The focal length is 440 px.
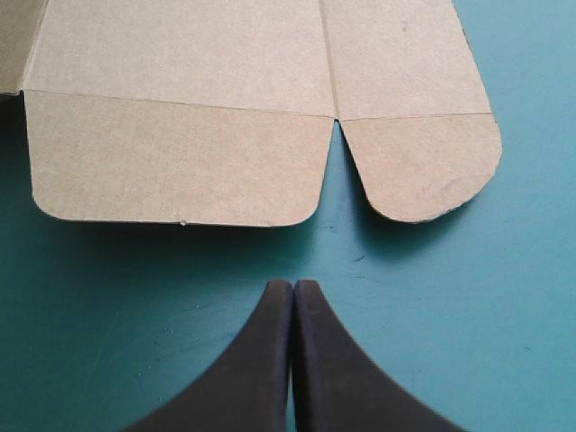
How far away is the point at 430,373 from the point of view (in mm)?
206

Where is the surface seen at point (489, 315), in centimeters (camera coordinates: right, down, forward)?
(9.9, 5.9, 21.9)

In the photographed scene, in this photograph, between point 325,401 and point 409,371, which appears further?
point 409,371

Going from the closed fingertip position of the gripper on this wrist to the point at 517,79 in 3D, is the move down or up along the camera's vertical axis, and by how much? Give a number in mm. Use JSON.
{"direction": "up", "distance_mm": 108}

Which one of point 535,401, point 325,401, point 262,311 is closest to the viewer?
point 325,401

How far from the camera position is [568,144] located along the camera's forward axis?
0.889ft

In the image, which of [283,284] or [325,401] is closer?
[325,401]

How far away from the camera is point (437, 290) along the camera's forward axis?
22.5 cm

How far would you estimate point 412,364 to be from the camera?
208 millimetres

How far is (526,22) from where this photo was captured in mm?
321

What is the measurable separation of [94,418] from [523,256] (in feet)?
0.725

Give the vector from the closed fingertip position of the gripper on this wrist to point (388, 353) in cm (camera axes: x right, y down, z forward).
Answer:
(4.6, 4.2, 8.8)

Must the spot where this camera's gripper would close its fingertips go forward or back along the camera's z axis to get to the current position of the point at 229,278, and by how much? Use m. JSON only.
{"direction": "forward", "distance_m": 0.105}

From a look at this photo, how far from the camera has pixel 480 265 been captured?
0.761 feet

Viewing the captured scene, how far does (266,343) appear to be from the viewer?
0.281 feet

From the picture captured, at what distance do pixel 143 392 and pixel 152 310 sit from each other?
0.037 meters

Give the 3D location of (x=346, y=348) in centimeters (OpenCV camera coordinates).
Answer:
(1.1, 2.9, 8.5)

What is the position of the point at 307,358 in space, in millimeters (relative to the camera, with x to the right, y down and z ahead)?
(4, 30, 82)

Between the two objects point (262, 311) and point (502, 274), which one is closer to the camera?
point (262, 311)

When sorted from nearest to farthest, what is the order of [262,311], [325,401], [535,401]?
[325,401] → [262,311] → [535,401]

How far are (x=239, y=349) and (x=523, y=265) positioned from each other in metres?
0.199

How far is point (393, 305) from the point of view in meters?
0.221

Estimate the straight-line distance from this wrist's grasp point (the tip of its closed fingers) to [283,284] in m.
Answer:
0.013

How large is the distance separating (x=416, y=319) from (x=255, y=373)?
16.1cm

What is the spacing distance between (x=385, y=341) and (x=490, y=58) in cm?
20.6

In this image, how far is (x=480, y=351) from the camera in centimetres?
21.1

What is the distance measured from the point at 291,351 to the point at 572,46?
12.59 inches
